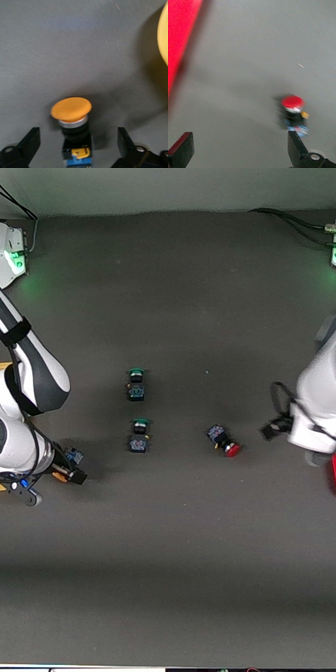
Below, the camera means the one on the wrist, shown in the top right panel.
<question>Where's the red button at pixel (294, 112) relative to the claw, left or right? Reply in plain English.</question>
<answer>Going by the photo, right.</answer>
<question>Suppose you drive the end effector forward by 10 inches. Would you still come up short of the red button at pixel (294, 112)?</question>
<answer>No.</answer>
